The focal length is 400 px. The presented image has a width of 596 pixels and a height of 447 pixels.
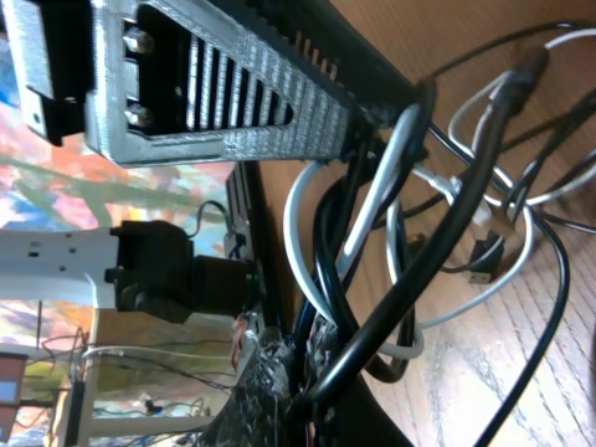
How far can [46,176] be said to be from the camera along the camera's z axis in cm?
99.5

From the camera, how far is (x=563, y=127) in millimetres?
228

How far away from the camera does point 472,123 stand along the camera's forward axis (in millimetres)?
281

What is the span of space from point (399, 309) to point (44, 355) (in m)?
1.752

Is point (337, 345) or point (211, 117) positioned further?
point (211, 117)

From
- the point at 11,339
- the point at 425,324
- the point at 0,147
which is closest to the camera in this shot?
the point at 425,324

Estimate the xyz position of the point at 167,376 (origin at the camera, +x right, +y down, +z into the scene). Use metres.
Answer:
(-0.513, 0.600, 1.565)

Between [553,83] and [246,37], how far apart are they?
22.0 cm

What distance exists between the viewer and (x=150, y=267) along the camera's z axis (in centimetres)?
38.0

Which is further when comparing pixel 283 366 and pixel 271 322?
pixel 271 322

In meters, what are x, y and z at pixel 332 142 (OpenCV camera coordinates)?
(0.008, -0.020, 0.099)

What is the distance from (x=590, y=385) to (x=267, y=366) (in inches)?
7.57

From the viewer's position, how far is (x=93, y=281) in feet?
1.158

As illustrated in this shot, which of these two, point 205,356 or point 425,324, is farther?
point 205,356

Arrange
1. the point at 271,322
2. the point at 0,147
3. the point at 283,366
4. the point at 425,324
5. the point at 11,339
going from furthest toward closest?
the point at 11,339 > the point at 0,147 > the point at 271,322 > the point at 425,324 > the point at 283,366

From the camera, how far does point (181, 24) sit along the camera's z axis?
0.099m

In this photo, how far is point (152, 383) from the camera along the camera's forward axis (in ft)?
5.147

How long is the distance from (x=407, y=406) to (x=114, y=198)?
1.007 meters

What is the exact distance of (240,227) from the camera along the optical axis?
19.89 inches

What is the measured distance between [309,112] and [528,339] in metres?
0.196

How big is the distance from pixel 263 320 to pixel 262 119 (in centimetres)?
33.4

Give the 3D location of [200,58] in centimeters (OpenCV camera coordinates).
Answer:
(-2.5, -4.3, 10.4)

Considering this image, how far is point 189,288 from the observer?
0.401 m
